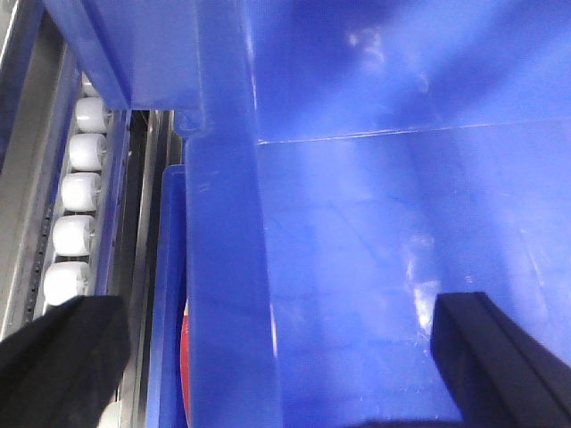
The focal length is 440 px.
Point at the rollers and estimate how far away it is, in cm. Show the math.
Pixel: (76, 205)
Edge pixels: (62, 192), (99, 192)
Apparent size = 99 - 62 = 37 px
Real size ≈ 3.0 cm
Depth = focal length * real size / apparent size = 440 * 3.0 / 37 = 35.7 cm
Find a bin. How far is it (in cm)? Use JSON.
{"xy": [357, 224], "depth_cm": 30.1}
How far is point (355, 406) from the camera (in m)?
0.262
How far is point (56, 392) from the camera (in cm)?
7.7
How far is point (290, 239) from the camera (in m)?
0.295
